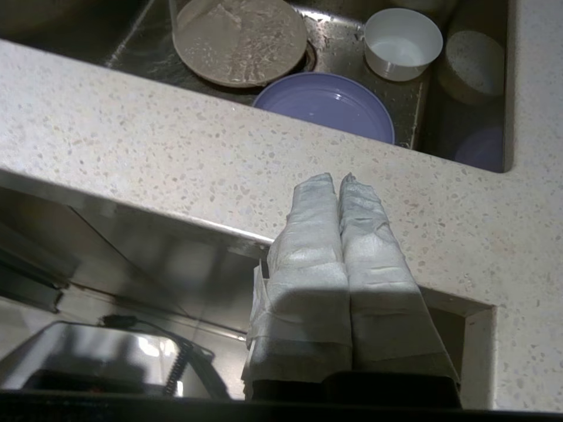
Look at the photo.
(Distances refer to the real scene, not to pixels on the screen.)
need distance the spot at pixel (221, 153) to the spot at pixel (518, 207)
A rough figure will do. 21 centimeters.
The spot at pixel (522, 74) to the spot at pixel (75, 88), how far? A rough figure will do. 35 centimeters.
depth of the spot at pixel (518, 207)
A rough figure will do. 25 centimeters.
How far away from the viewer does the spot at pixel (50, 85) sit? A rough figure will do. 28 centimeters.
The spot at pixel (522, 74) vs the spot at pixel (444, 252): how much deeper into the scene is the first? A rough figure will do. 7 centimeters.
